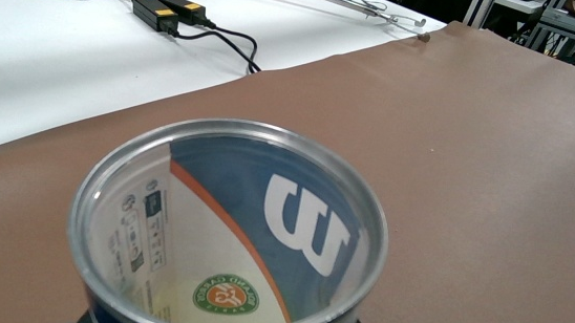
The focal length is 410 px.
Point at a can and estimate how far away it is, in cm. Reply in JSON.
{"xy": [227, 252], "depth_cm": 16.6}
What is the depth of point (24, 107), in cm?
49.3
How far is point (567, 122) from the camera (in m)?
0.652
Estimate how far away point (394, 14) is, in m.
1.011
